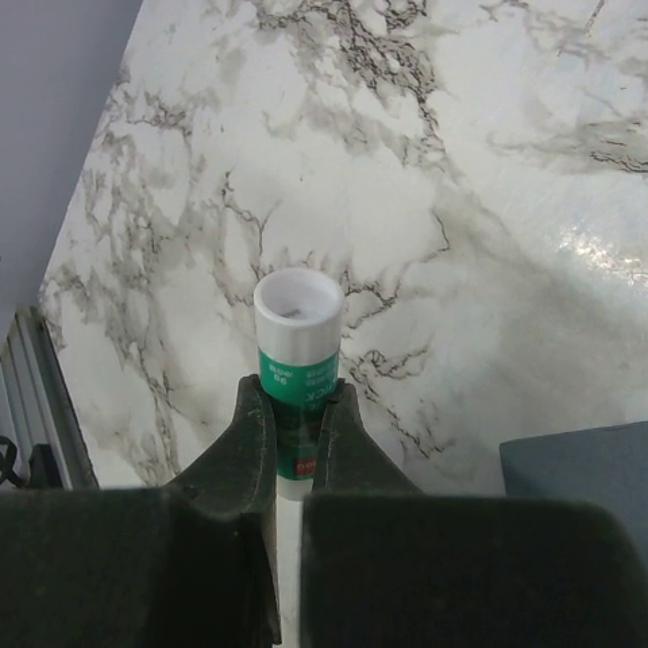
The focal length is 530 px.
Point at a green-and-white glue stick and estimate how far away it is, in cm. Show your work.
Location: (297, 300)
Opposite edges: (262, 383), (335, 383)
Apparent span = 335 − 262 = 73 px
Real span ≈ 1.7 cm
Depth = focal length × real span ÷ apparent span = 530 × 1.7 ÷ 73 = 12.3 cm
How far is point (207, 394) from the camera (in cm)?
27.2
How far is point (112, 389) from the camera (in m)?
0.357
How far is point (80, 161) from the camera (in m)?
0.503
